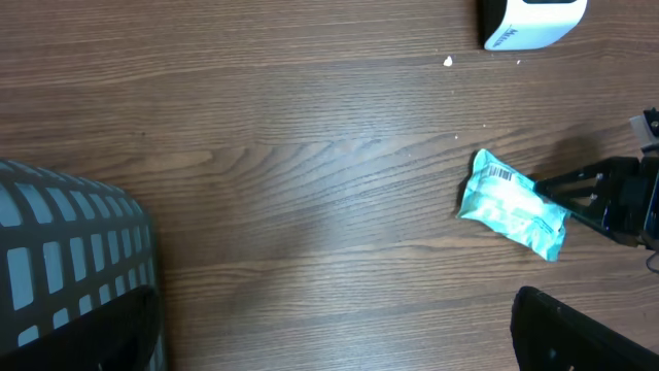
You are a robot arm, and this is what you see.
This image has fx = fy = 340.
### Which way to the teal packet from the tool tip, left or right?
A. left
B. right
B. right

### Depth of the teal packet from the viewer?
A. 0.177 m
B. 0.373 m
B. 0.373 m

